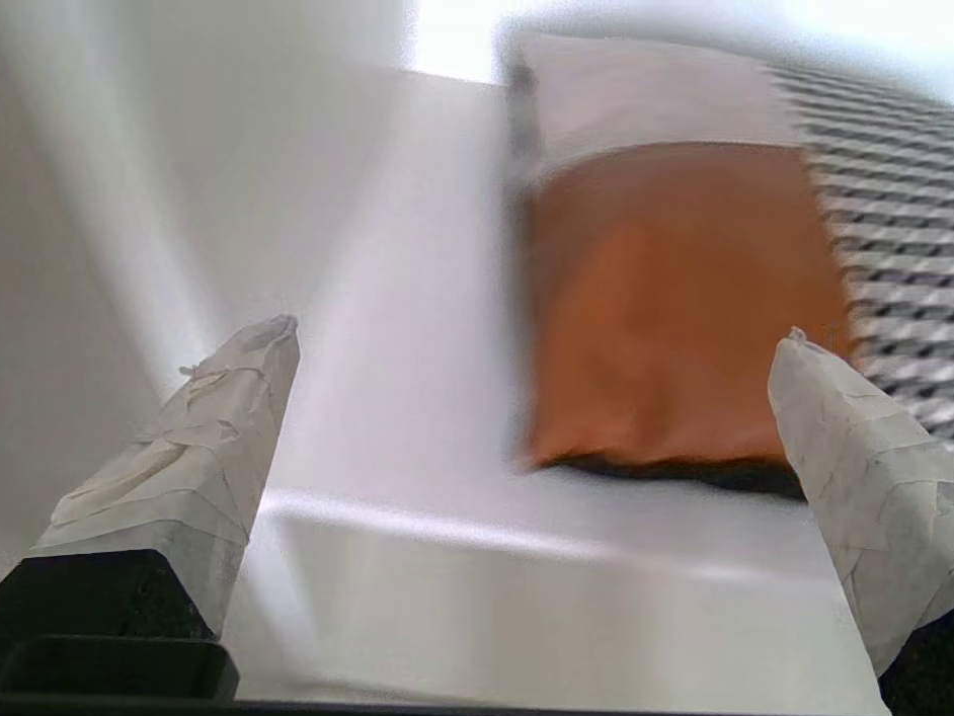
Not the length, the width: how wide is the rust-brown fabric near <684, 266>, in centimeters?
17.4

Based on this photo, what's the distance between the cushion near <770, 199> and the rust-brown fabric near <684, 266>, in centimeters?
9.5

